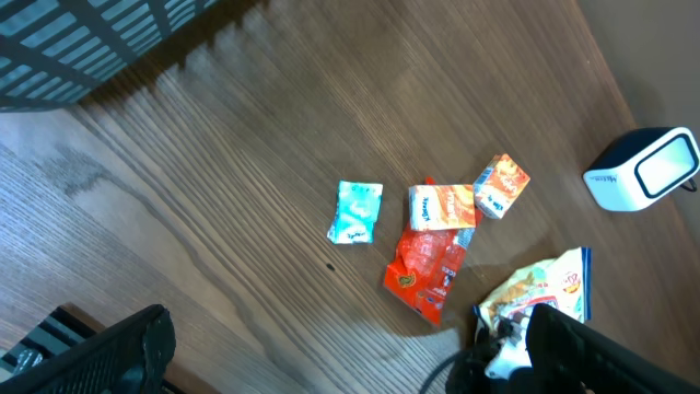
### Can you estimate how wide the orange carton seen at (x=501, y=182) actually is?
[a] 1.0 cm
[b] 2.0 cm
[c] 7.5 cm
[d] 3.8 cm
[c]

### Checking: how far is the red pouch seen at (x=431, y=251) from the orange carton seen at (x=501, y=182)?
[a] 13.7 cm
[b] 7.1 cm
[a]

